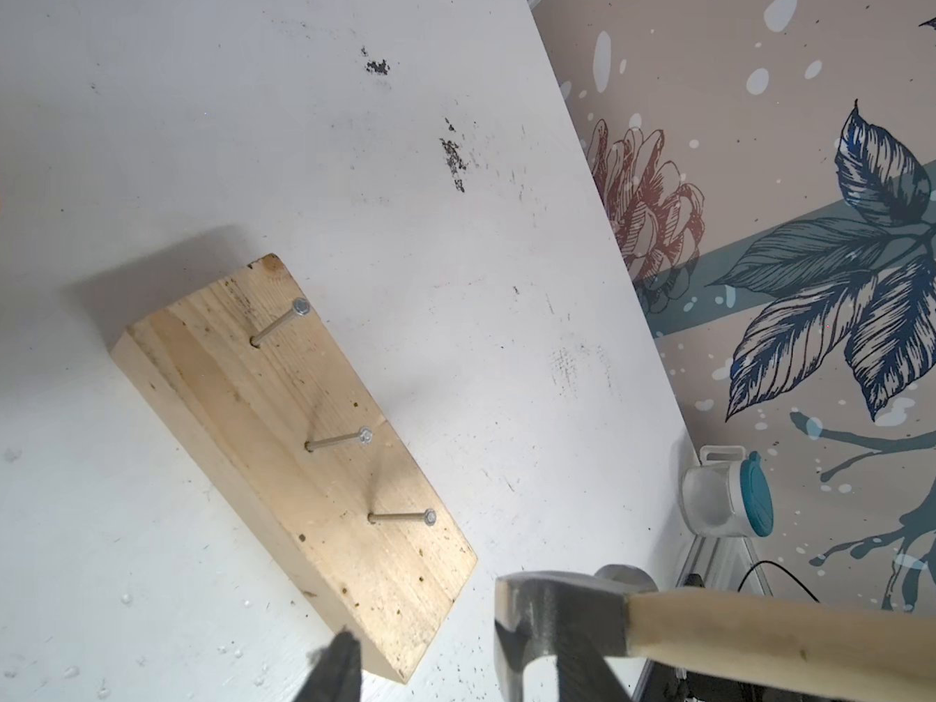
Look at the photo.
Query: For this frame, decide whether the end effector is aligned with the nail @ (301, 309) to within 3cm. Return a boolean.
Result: false
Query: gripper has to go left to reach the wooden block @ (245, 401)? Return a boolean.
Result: true
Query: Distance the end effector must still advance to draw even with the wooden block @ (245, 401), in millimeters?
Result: 124mm in the pointing direction.
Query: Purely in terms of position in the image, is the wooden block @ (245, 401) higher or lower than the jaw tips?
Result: In the image, the wooden block @ (245, 401) appears higher than the jaw tips.
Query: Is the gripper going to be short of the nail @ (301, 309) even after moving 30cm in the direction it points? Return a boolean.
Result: false
